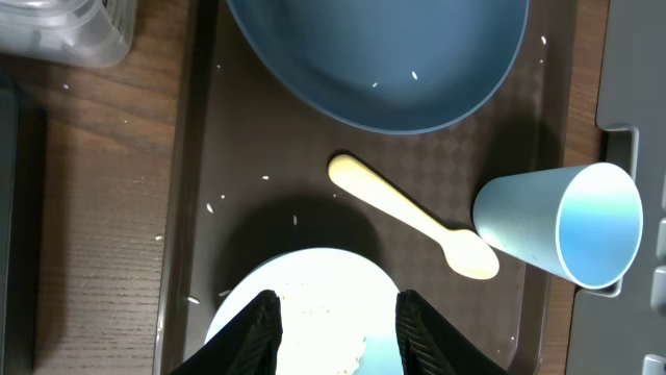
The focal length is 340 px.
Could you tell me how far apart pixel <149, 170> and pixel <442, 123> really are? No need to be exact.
7 inches

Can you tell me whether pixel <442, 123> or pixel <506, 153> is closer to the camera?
pixel <442, 123>

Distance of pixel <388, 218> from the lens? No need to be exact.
10 inches

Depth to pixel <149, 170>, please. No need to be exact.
8 inches

